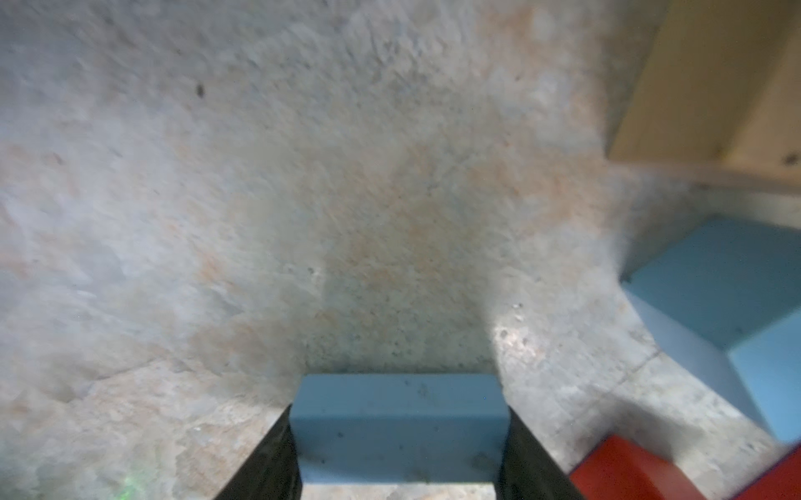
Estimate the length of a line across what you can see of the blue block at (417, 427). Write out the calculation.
True size ≈ 6.1 cm
Edge pixels: (291, 429), (508, 427)
Size in pixels = √((508 − 291)² + (429 − 427)²) = 217 px
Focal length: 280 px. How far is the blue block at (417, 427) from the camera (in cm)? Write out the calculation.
Distance = focal length × true size / size in pixels = 280 × 6.1 / 217 = 7.9 cm
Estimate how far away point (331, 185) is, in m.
0.077
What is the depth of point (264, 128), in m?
0.074
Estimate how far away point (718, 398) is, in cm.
9.1
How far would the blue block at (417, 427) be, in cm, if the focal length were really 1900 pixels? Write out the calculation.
Distance = focal length × true size / size in pixels = 1900 × 6.1 / 217 = 53.4 cm
